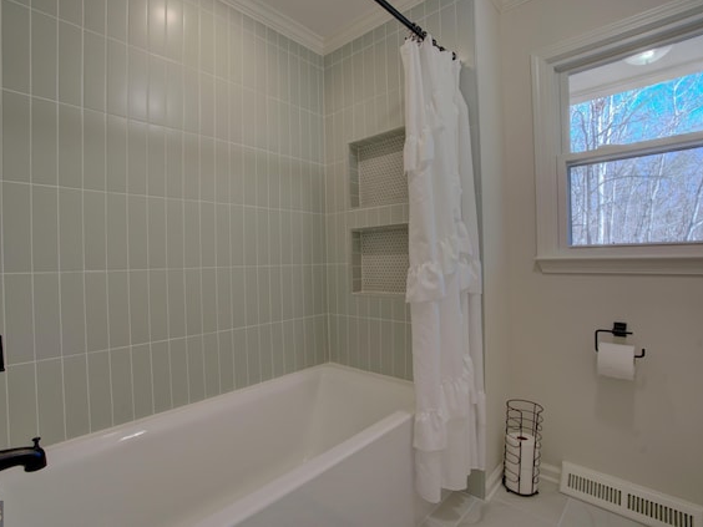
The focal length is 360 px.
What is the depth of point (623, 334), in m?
1.608
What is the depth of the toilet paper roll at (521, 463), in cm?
170.7
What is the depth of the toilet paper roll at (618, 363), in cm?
153.9
